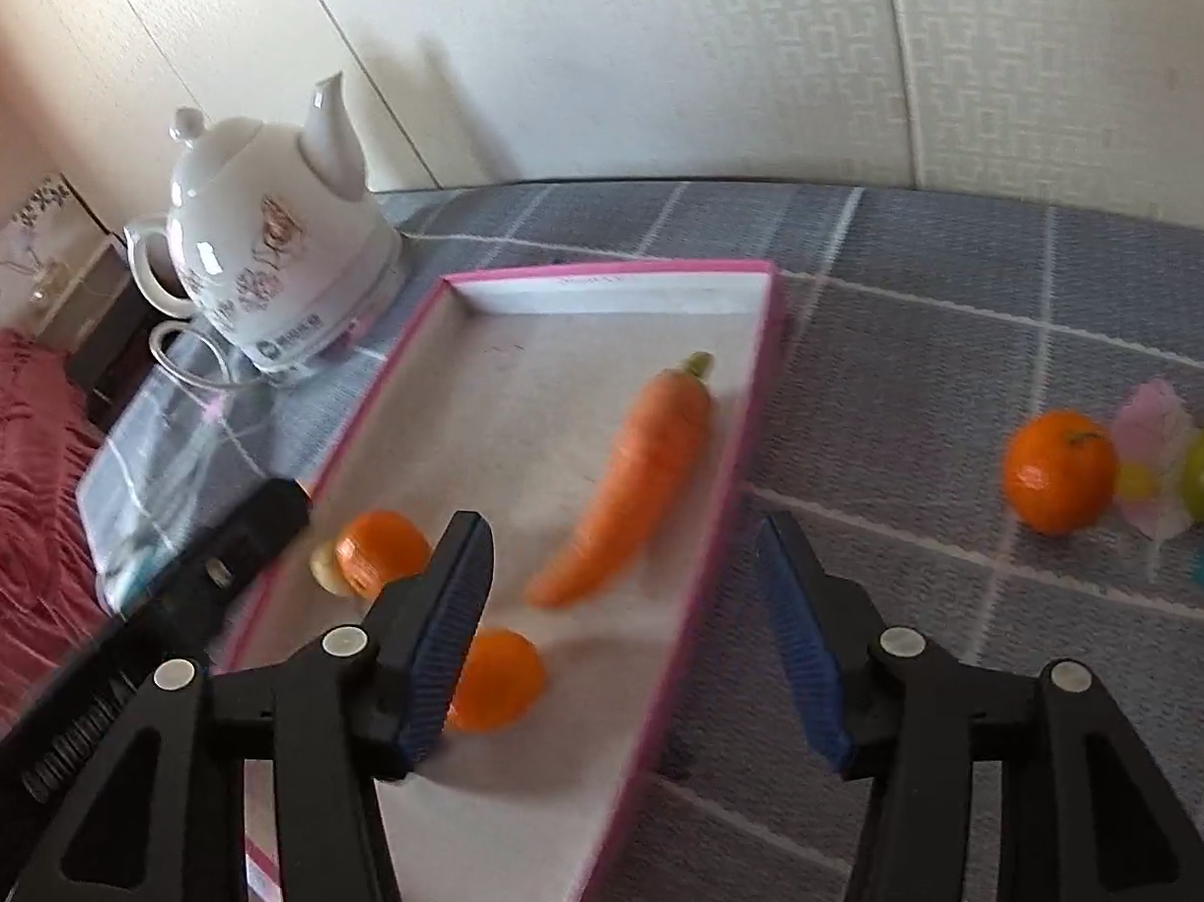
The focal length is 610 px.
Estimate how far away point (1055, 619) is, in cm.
13.9
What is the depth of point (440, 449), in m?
0.282
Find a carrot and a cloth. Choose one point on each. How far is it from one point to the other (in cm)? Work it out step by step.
Carrot: pixel (665, 432), depth: about 21.3 cm
Cloth: pixel (939, 316), depth: about 22.7 cm
Gap in the image plane: about 12.4 cm
Depth gap = 22.7 - 21.3 = 1.4 cm
Distance = sqrt(gap in the image plane^2 + depth gap^2) = sqrt(12.4^2 + 1.4^2) = 12.5 cm
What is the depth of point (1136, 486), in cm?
14.9
